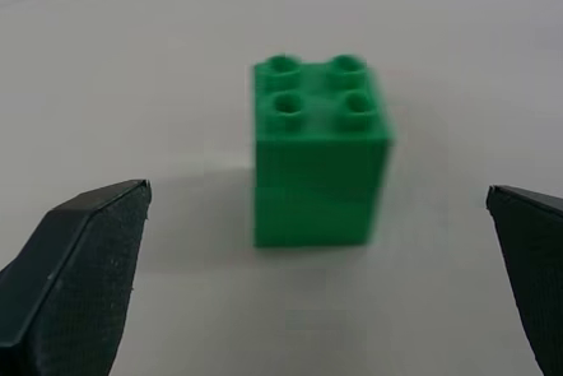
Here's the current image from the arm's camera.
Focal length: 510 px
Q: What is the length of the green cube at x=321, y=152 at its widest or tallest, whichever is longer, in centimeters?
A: I make the green cube at x=321, y=152 about 4.9 centimeters.
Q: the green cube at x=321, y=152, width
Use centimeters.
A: Best guess: 3.1 centimeters.
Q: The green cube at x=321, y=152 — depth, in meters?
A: The green cube at x=321, y=152 sits about 0.116 meters away.
